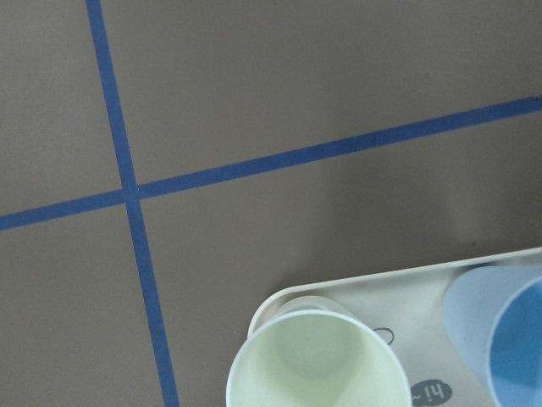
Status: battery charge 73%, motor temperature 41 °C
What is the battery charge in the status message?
73%

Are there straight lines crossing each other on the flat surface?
Yes, there are

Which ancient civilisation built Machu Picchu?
Machu Picchu was built by the Inca civilisation.

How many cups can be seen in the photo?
There are two cups.

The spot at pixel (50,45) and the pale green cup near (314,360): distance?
0.28 m

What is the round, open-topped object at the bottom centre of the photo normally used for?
Holding drinks

